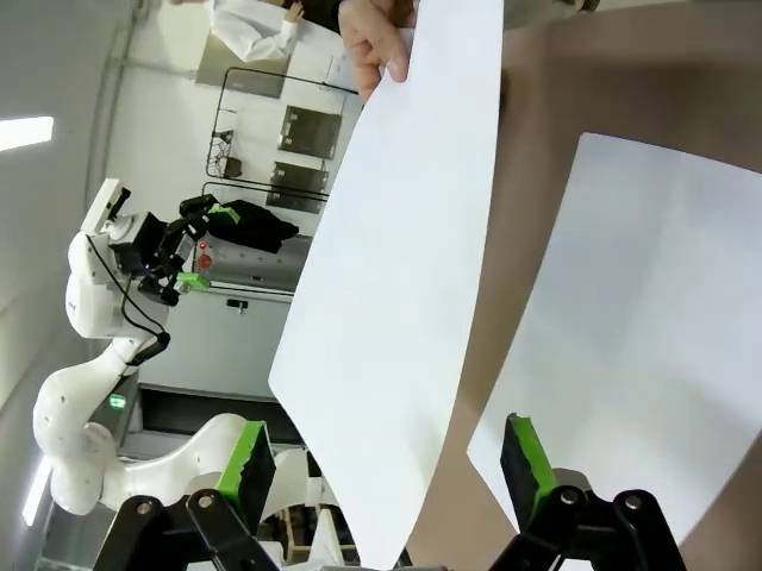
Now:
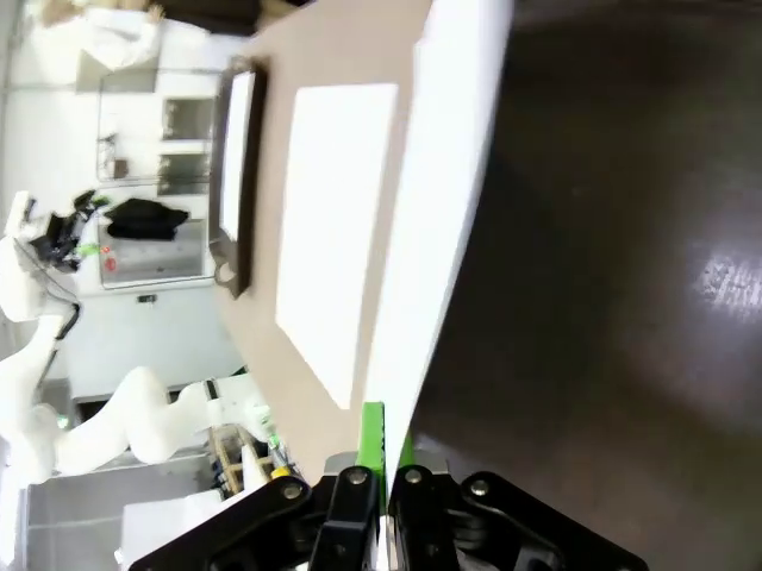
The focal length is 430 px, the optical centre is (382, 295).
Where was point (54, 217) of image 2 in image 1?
[150, 218]
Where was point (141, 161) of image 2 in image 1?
[255, 164]
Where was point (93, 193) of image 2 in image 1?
[207, 201]
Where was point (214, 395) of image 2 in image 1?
[314, 472]
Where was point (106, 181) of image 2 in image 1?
[215, 176]
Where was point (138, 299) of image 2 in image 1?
[228, 302]
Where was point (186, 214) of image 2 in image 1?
[294, 229]
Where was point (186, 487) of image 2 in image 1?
hidden
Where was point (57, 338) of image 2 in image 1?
[129, 364]
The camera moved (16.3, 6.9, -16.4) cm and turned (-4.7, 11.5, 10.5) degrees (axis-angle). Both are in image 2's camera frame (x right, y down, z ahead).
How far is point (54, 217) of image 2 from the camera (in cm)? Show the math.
Same point in image 1: (150, 218)
Lens distortion: too large to triangulate
Depth by eye ≈ 57.7 cm
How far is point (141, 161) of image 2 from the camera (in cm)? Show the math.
Same point in image 1: (255, 164)
Lens distortion: too large to triangulate
Depth by eye ≈ 344.1 cm
